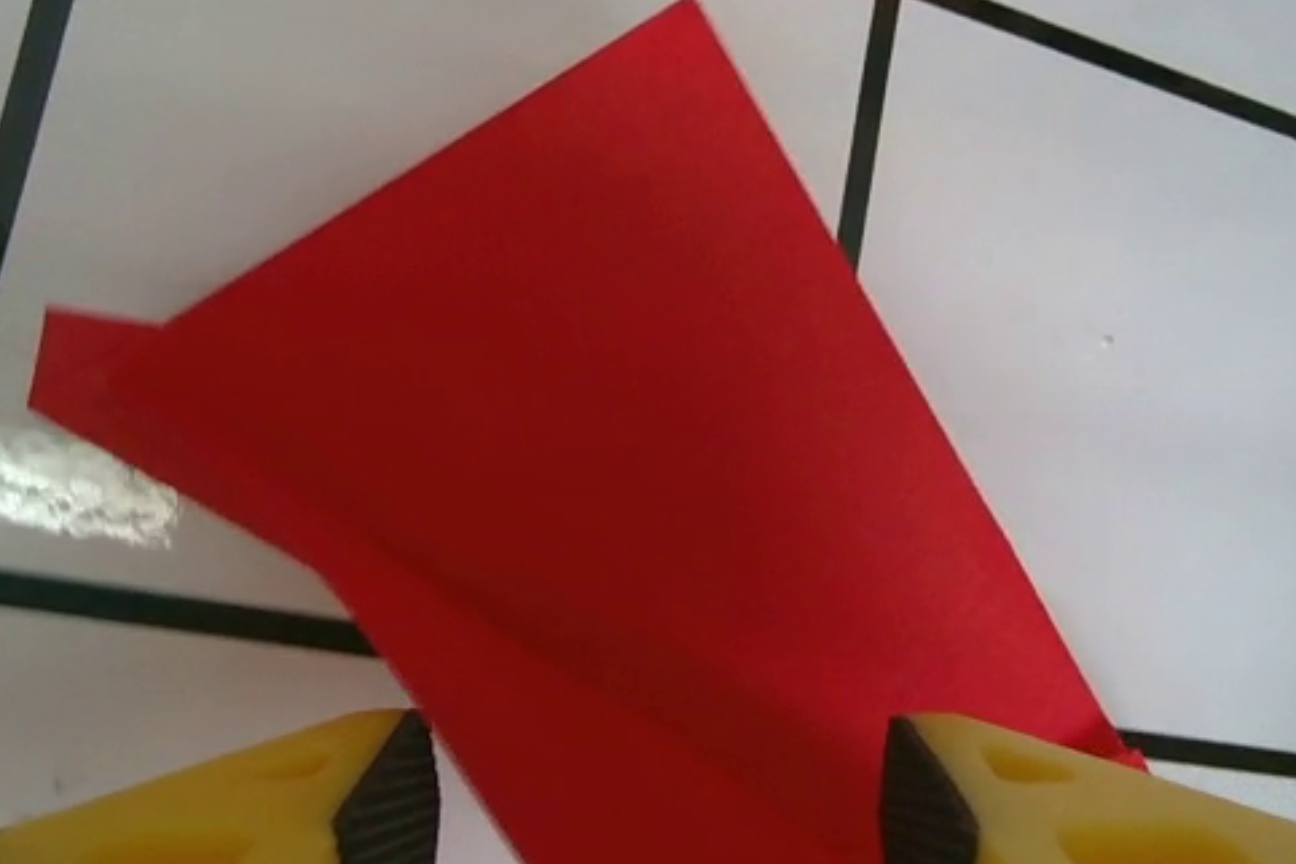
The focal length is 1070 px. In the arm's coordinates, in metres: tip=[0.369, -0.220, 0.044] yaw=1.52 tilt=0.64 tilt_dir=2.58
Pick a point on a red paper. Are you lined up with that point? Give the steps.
Red paper: pixel (597, 529)
Spot straight below the gripper: (552, 681)
Gap right in the picture ≈ 0.005 m
Gap up in the picture ≈ 0.018 m
Picture right, in the arm's axes = (cos(yaw), sin(yaw)) = (cos(1.52), sin(1.52)) = (0.051, 0.999)
Picture up, in the arm's axes = (-sin(yaw), cos(yaw)) = (-0.999, 0.051)
Move = gap right * picture right + gap up * picture up = 0.005 * (0.051, 0.999) + 0.018 * (-0.999, 0.051) = (-0.018, 0.006) m
Goal = tip + move = (0.369, -0.220) + (-0.018, 0.006) = (0.351, -0.214) m
Length of the move = sqrt((-0.018)^2 + 0.006^2) = 0.019 m
Lined up (within 0.02 m)? 0.019 < 0.02, so yes
